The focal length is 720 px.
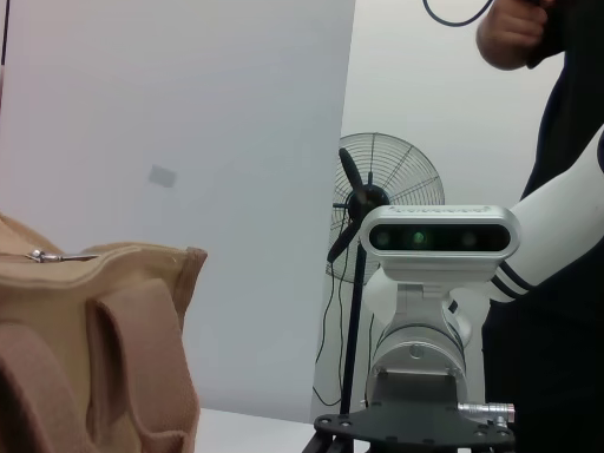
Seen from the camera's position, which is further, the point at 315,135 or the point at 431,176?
the point at 431,176

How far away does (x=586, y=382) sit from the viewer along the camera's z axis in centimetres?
84.7

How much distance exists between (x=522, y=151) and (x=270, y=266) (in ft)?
4.991

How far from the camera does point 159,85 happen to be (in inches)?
32.18

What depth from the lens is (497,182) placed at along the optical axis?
2156 millimetres

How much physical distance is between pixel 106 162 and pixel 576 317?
56.7 centimetres

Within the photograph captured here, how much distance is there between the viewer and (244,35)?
31.68 inches

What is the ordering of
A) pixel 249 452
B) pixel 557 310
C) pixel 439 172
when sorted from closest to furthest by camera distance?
pixel 249 452 < pixel 557 310 < pixel 439 172

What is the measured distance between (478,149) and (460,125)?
0.087 meters

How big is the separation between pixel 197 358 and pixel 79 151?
274 millimetres

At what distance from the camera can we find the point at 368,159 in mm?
2202

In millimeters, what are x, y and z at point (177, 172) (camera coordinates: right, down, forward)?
(-142, -61, 821)

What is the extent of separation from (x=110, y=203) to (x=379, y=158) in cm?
145.6

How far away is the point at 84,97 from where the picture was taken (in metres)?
0.824

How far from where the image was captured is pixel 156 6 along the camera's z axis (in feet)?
2.660

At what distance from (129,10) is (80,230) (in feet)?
0.839

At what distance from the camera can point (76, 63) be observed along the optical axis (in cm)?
82.2

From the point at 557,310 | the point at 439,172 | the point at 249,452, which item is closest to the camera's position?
the point at 249,452

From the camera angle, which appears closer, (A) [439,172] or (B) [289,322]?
(B) [289,322]

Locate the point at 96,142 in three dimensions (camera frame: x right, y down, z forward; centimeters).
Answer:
(-23.6, -9.7, 82.6)

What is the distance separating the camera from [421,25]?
7.078 feet

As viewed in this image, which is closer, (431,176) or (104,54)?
(104,54)

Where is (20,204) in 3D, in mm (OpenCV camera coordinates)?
(-325, -25, 830)
